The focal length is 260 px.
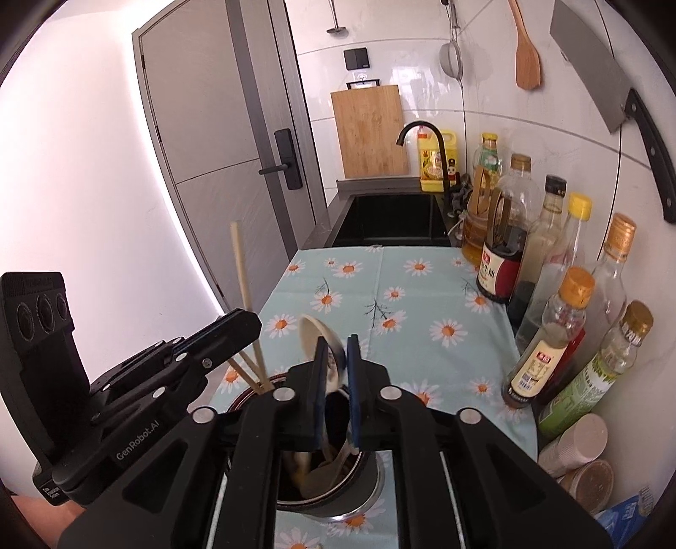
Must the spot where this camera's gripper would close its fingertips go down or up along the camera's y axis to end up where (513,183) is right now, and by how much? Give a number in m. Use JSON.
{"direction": "up", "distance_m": 0.186}

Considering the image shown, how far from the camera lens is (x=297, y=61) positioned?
0.732 m

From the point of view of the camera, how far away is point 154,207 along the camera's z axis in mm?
1194

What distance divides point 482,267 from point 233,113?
1.149 m

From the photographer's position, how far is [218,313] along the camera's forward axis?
180.7cm

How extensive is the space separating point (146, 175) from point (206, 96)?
1.897 feet

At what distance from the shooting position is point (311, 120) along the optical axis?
2.920 feet

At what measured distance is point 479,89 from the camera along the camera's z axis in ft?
1.664

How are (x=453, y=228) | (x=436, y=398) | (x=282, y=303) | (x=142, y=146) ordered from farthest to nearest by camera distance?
(x=142, y=146) → (x=453, y=228) → (x=282, y=303) → (x=436, y=398)

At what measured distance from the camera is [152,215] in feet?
3.896

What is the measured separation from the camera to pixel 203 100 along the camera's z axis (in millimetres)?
890

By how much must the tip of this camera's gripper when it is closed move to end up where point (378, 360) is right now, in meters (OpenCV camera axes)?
(0.062, 0.083, 0.239)

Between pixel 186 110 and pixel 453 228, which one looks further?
pixel 186 110

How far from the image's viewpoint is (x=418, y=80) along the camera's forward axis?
0.696 meters

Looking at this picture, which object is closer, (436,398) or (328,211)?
(436,398)

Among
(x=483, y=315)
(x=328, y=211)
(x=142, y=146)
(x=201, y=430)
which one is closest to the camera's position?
(x=201, y=430)

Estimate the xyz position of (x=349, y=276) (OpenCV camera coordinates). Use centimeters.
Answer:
(2.9, -0.7, 54.8)

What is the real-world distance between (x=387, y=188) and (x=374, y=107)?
0.328 meters

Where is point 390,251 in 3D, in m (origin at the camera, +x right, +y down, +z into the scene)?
(0.130, -0.069, 0.604)

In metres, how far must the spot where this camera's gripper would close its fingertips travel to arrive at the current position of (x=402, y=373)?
0.252

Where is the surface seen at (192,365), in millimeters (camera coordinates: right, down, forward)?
(-66, 39, 103)

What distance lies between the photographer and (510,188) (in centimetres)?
31.6

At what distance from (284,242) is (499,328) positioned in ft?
3.694

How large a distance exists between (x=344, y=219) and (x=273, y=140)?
54.0 cm

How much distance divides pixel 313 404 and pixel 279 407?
1.1 cm

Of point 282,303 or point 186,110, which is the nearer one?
point 282,303

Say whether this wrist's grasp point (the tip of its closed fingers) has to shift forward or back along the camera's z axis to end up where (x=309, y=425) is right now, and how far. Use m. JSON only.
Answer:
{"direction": "back", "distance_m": 0.063}
